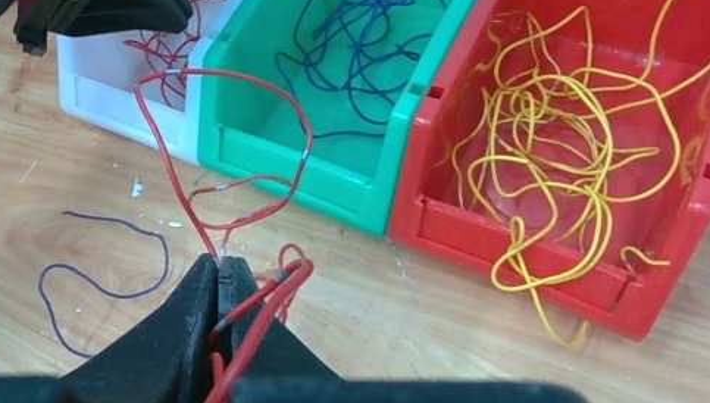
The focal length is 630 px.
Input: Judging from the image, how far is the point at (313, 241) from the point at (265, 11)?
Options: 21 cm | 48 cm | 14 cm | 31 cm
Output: 14 cm
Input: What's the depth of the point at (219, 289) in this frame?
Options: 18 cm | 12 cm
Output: 12 cm
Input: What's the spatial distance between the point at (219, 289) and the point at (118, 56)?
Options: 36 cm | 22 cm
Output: 36 cm
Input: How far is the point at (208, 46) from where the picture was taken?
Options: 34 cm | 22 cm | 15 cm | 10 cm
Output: 34 cm
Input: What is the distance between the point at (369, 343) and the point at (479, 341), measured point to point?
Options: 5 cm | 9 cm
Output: 5 cm
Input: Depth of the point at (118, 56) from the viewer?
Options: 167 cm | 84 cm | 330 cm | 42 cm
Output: 42 cm
